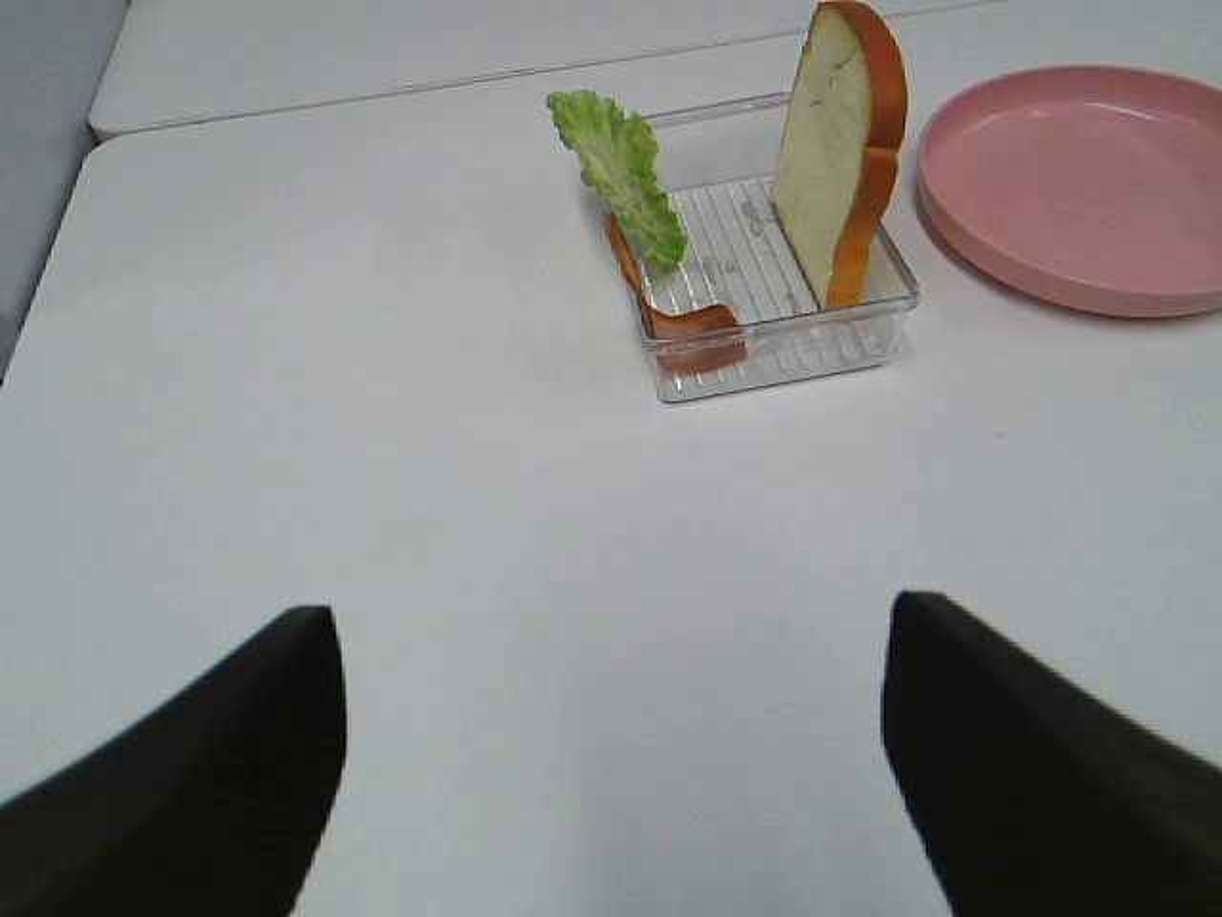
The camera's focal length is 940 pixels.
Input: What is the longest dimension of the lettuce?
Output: It's about 4.4 inches long.
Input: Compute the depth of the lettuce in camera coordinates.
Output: About 21.0 inches from the camera.
